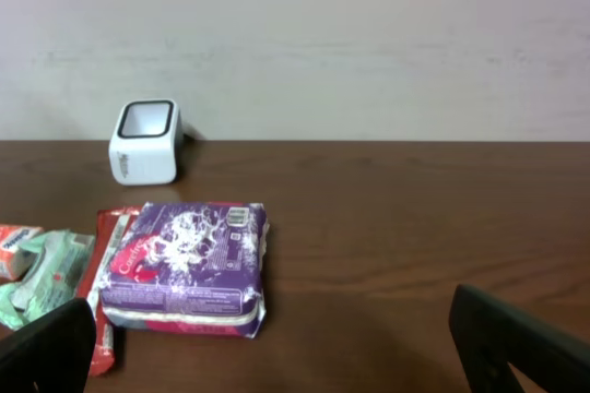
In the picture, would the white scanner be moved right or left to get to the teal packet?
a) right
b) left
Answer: b)
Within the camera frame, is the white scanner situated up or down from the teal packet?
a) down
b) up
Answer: b)
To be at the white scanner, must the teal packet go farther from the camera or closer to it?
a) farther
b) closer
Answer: a)
